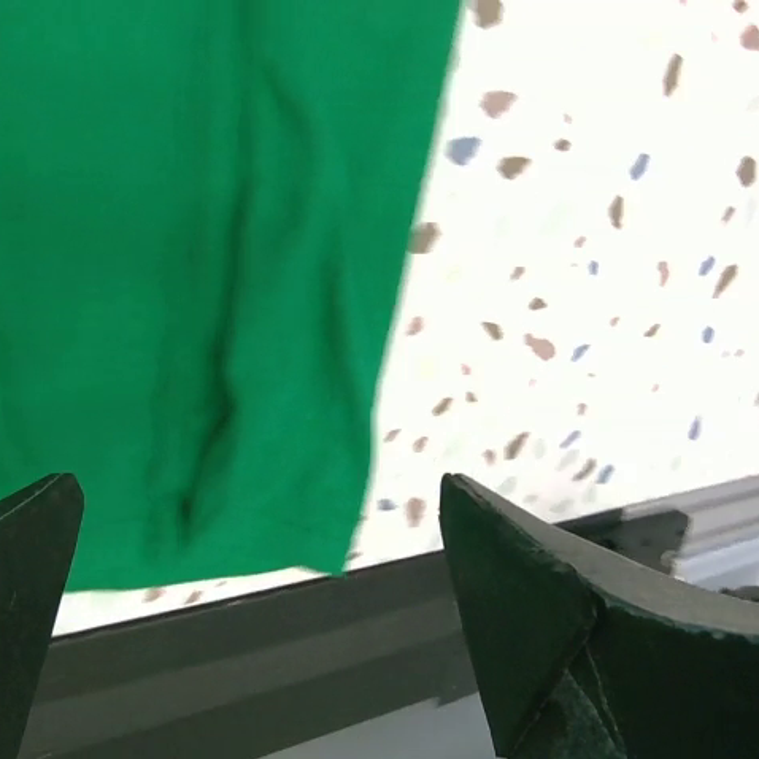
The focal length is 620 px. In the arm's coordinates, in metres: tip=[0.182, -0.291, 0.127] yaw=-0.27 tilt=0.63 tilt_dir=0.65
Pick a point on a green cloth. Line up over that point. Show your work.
Green cloth: pixel (113, 223)
Spot straight below the gripper: (151, 358)
Offset right in the picture: about -0.011 m
Offset up in the picture: about 0.052 m
Picture right, in the arm's axes = (cos(yaw), sin(yaw)) = (cos(-0.27), sin(-0.27)) = (0.964, -0.267)
Picture up, in the arm's axes = (-sin(yaw), cos(yaw)) = (0.267, 0.964)
Move = offset right * picture right + offset up * picture up = -0.011 * (0.964, -0.267) + 0.052 * (0.267, 0.964) = (0.003, 0.053) m
Target = tip + move = (0.182, -0.291) + (0.003, 0.053) = (0.185, -0.238) m
Distance to move = sqrt(0.003^2 + 0.053^2) = 0.053 m
Already lined up (within 0.02 m)? 0.053 >= 0.02, so no
